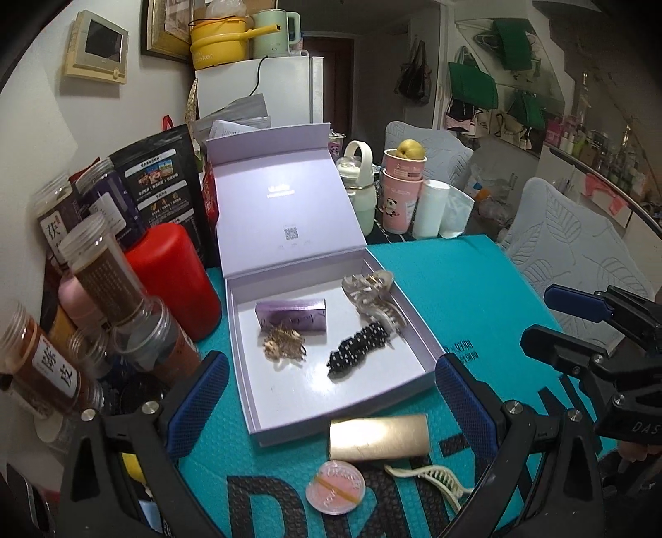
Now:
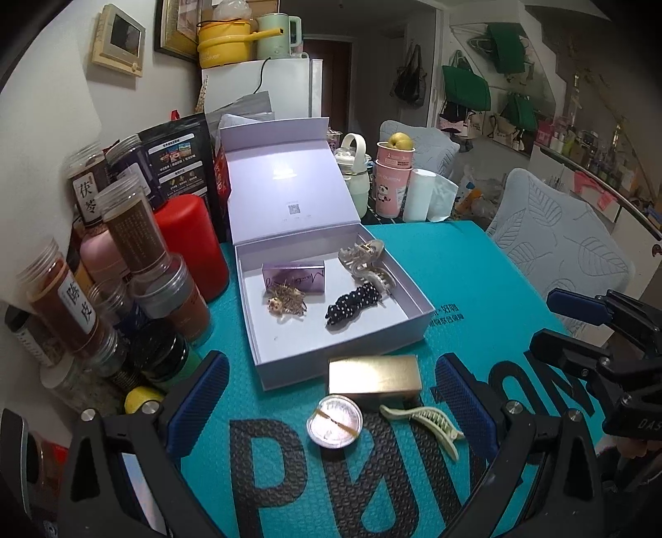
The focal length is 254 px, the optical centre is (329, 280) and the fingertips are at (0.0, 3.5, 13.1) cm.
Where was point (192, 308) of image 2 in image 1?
[179, 358]
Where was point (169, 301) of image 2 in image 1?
[153, 354]
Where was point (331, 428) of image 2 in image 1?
[332, 496]
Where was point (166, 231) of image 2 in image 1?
[144, 272]
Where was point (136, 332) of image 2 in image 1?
[123, 384]
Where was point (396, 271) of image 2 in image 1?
[406, 307]
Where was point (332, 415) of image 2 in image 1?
[333, 483]
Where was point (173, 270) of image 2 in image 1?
[155, 318]
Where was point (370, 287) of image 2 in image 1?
[378, 327]
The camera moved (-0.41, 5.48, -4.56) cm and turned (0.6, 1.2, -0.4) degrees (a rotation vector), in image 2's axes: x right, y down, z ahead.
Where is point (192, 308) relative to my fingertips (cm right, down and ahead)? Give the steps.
Match in image 1: (179, 358)
Lens distortion: too large to triangulate
Estimated depth: about 28.1 cm
Right of the camera: about -17.0 cm
Down from the camera: about 3.5 cm
From the fingertips = (right, down, depth) - fingertips = (-17.0, 3.5, 28.1) - (0.0, 3.5, 13.1) = (-17.0, 0.0, 15.0) cm
Is that point where the fingertips would close? no
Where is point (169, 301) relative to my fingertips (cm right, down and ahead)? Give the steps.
Match in image 1: (153, 354)
Lens distortion: too large to triangulate
Estimated depth: about 25.2 cm
Right of the camera: about -18.6 cm
Down from the camera: about 2.5 cm
From the fingertips = (right, down, depth) - fingertips = (-18.6, 2.5, 25.2) - (0.0, 3.5, 13.1) = (-18.6, -1.0, 12.1) cm
Is that point where the fingertips would close? no
